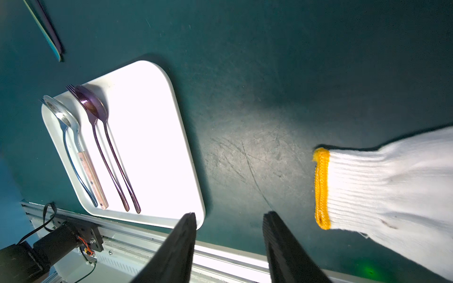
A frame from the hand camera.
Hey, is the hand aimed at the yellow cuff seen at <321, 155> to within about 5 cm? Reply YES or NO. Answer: NO
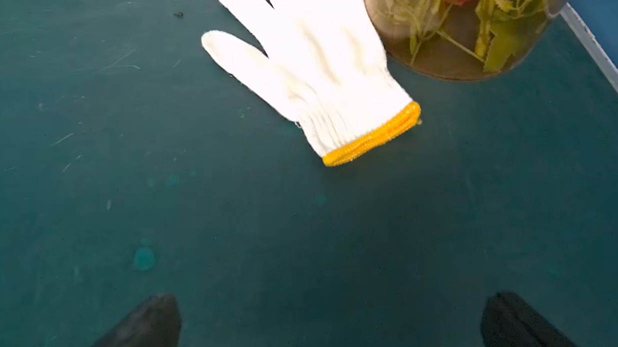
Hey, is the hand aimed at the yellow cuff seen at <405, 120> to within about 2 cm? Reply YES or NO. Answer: NO
